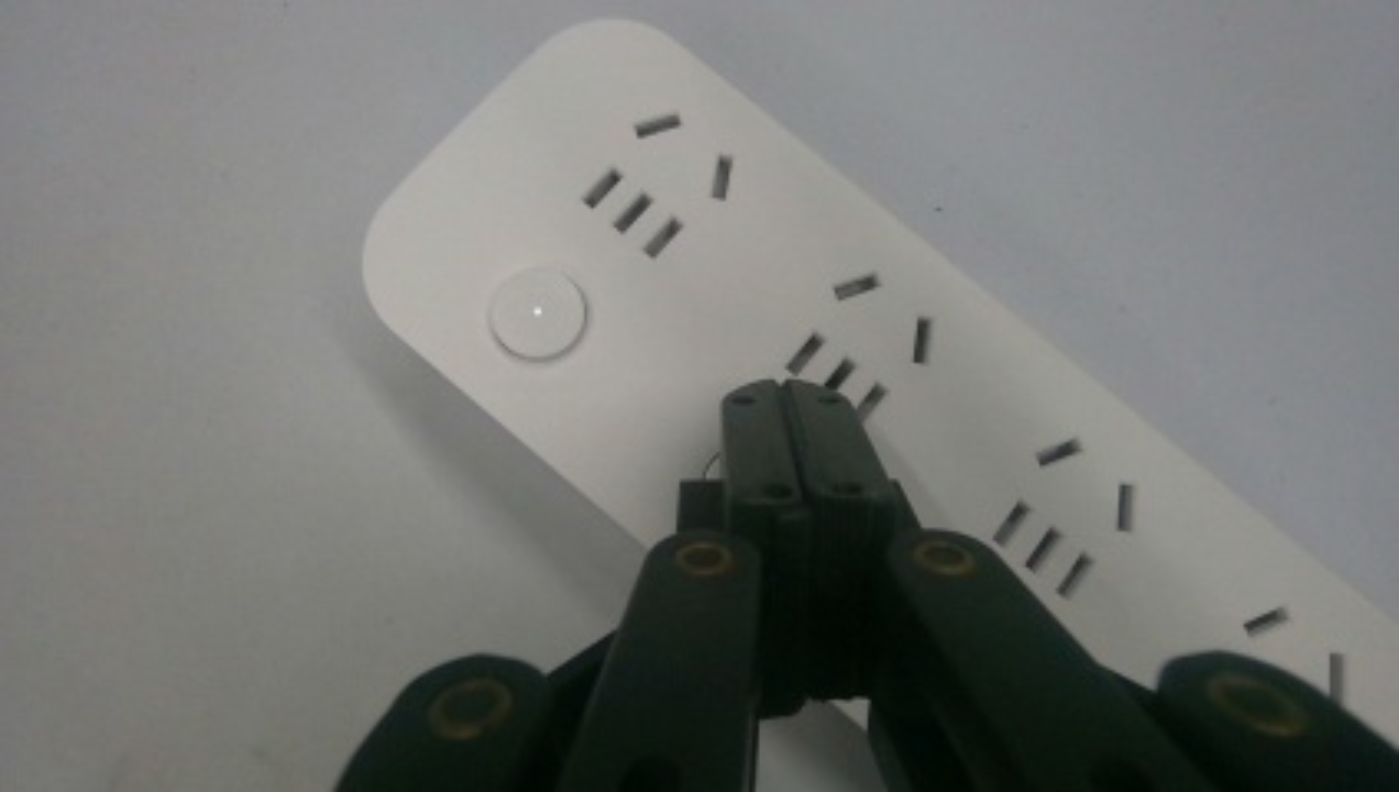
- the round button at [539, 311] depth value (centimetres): 10.9
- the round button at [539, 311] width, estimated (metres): 0.014
